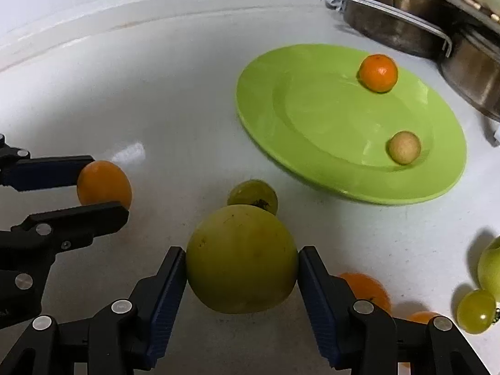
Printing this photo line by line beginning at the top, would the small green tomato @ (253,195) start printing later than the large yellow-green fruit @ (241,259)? no
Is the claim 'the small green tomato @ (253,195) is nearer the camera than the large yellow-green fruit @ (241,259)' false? yes
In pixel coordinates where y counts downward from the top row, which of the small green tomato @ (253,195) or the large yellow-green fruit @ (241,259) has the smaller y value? the small green tomato
